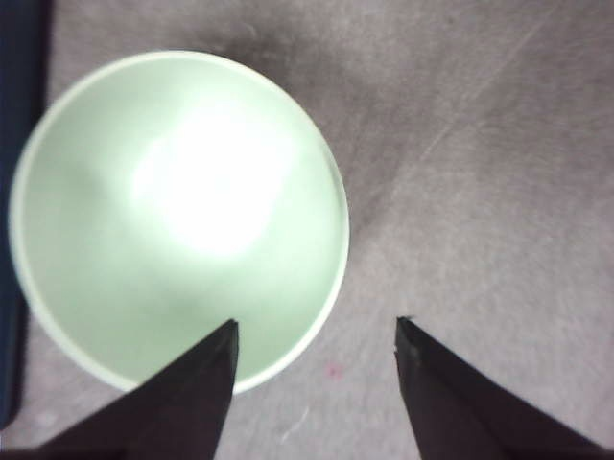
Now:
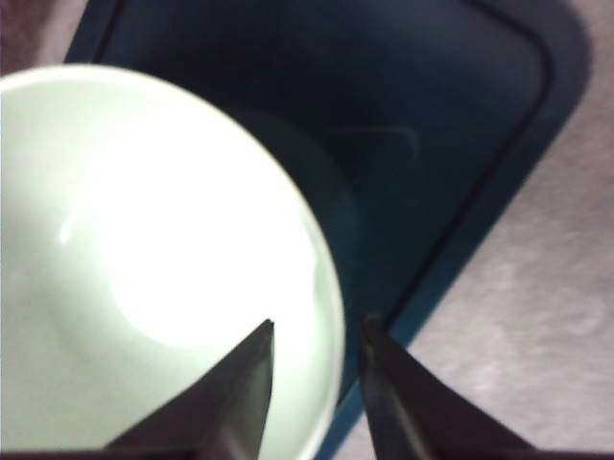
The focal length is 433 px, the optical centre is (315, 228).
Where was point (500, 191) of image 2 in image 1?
[40, 51]
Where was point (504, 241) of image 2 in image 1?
[66, 85]
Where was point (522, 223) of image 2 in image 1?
[70, 68]
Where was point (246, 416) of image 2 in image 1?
on the gripper
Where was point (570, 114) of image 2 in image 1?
out of view
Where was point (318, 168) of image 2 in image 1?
out of view
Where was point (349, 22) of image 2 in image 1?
out of view
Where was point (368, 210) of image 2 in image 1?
out of view
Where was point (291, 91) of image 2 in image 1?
out of view
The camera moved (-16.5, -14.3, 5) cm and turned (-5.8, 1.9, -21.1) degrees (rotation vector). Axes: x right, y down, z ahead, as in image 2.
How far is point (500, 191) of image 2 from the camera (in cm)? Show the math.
In image 1: (40, 51)
Lens distortion: small
Without the rotation = (40, 51) rotated by (5.8, -1.9, 21.1) degrees = (100, -105)
Parallax in x = 100 − 500 = -400 px
Pixels from centre = 100 − 315 = -215 px
Depth = (focal length × move right − pixels from centre × move ahead) / parallax = (433 × (-16.5) − (-215) × 5) / (-400) = (-7144.5 − (-1075)) / (-400) = -6069.5 / (-400) = 15.2 cm
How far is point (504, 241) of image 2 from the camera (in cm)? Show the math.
In image 1: (66, 85)
Lens distortion: small
Without the rotation = (66, 85) rotated by (5.8, -1.9, 21.1) degrees = (115, -58)
Parallax in x = 115 − 504 = -389 px
Pixels from centre = 115 − 315 = -200 px
Depth = (focal length × move right − pixels from centre × move ahead) / parallax = (433 × (-16.5) − (-200) × 5) / (-389) = (-7144.5 − (-1000)) / (-389) = -6144.5 / (-389) = 15.8 cm
